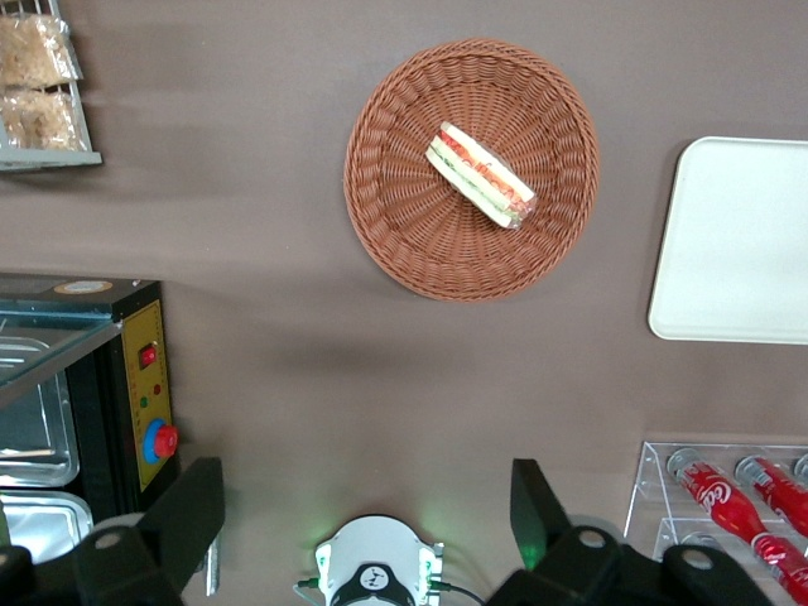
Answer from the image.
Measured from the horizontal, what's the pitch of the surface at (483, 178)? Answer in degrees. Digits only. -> 43
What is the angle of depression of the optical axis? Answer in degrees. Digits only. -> 74
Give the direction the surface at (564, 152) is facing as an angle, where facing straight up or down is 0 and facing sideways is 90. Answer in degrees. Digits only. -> 54
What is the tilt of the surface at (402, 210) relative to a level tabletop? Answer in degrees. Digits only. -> 2
